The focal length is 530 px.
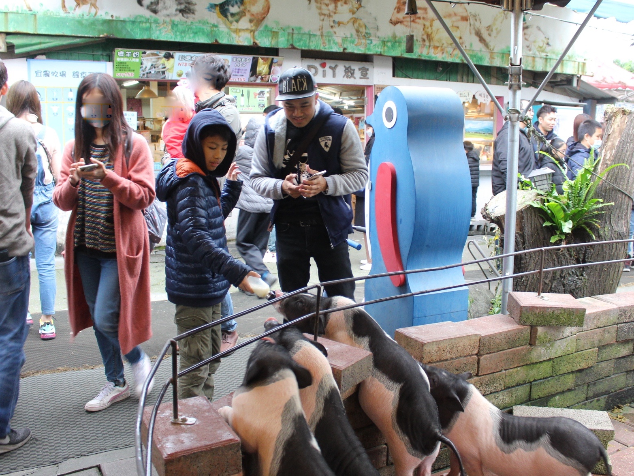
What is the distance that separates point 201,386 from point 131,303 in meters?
0.66

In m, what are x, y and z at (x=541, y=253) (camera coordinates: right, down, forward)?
(1.33, 0.09, 3.14)

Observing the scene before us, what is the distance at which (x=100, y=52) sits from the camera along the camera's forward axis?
317 inches

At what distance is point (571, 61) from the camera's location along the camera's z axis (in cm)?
1291

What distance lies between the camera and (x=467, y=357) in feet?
9.35

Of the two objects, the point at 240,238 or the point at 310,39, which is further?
the point at 310,39

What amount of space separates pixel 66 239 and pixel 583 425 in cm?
284

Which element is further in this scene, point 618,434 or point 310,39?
point 310,39

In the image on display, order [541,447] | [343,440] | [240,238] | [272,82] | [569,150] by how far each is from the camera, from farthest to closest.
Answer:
1. [272,82]
2. [569,150]
3. [240,238]
4. [541,447]
5. [343,440]

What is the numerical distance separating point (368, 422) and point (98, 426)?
1.62m

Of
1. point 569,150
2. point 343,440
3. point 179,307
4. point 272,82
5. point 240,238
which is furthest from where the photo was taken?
point 272,82

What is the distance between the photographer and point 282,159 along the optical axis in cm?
337

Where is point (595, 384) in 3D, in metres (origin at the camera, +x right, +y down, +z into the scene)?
(1.89, 1.00, 3.59)

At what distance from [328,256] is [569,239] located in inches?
99.9

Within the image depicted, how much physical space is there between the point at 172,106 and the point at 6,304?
2147mm

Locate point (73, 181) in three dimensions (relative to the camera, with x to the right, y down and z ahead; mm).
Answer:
(-1320, -309, 2879)

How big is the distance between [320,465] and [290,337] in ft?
1.70

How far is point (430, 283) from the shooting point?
3.63 metres

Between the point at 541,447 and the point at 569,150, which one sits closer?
the point at 541,447

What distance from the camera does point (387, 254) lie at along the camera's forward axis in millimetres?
3810

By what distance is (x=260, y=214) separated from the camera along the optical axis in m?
5.45

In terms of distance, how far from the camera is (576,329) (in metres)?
3.34

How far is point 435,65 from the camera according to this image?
37.4ft
